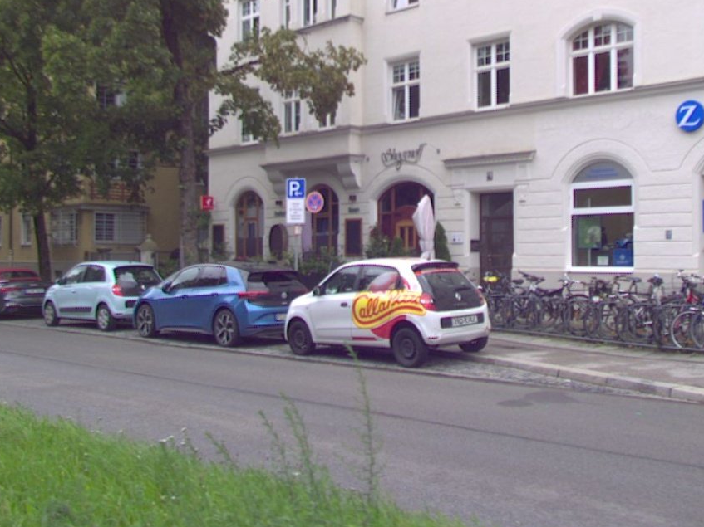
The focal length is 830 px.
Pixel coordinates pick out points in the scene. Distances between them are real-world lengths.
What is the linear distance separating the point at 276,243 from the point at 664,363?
19.5 m

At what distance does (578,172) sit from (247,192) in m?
13.9

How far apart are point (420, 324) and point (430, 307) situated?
291 mm

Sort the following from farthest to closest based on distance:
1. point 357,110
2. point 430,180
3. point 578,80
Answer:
1. point 357,110
2. point 430,180
3. point 578,80

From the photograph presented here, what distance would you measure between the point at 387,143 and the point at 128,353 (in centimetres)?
1302

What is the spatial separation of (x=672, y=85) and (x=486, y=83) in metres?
6.99

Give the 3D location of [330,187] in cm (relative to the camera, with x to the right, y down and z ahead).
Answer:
(-68, -251, 2780)

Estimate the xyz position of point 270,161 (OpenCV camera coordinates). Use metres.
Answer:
(-2.80, -3.50, 29.24)

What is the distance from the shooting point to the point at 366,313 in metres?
12.7

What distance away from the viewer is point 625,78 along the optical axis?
20875mm

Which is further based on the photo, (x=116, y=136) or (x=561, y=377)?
(x=116, y=136)

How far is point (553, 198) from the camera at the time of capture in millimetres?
21647

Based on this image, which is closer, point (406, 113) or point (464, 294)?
point (464, 294)

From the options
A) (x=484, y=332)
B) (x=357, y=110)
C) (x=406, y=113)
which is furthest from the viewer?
(x=406, y=113)

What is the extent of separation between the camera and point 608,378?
1030 cm

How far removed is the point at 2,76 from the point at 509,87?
1660cm

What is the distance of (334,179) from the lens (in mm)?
27717

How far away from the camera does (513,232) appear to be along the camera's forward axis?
74.1ft

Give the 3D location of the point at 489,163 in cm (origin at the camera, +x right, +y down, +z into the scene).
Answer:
(387, -272, 2298)

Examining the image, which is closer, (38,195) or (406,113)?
(38,195)

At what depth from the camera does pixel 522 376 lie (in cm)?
1135

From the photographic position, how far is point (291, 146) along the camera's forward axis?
28.5 meters

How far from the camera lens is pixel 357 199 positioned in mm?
26814
